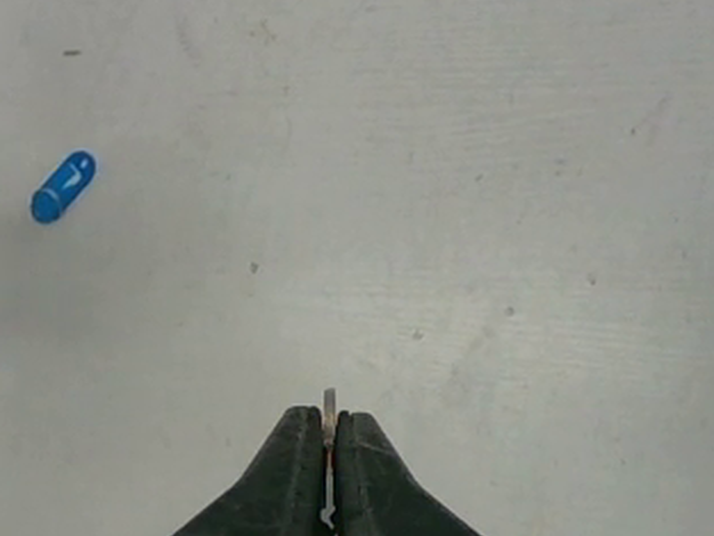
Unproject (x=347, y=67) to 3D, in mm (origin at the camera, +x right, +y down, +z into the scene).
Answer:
(-5, -101, 458)

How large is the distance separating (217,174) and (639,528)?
26.7cm

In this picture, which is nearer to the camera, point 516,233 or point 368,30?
point 516,233

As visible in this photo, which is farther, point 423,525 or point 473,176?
point 473,176

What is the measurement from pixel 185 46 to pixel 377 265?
0.173m

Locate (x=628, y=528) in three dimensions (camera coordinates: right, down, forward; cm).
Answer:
(11.1, 10.7, 36.3)

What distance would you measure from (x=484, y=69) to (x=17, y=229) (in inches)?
10.94

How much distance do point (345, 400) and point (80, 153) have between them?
8.43 inches

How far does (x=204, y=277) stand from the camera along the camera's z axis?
461mm

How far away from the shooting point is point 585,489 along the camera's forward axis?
0.373 meters

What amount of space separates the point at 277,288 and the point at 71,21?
0.717ft

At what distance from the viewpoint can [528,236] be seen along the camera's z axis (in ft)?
1.329

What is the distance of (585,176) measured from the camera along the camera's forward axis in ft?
1.319

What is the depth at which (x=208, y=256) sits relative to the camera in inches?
18.22

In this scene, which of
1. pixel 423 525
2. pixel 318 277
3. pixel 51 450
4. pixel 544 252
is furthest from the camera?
pixel 51 450

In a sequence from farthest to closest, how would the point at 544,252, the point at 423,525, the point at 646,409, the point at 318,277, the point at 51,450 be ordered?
the point at 51,450 > the point at 318,277 > the point at 544,252 > the point at 646,409 > the point at 423,525

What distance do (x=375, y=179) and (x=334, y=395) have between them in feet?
0.359

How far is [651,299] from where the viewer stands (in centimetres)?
38.0

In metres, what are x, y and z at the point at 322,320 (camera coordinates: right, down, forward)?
(-0.017, 0.026, 0.433)

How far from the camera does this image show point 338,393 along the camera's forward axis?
16.46 inches

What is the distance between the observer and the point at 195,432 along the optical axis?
17.50 inches

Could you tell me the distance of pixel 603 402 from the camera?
37.8cm

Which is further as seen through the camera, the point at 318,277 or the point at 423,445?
the point at 318,277
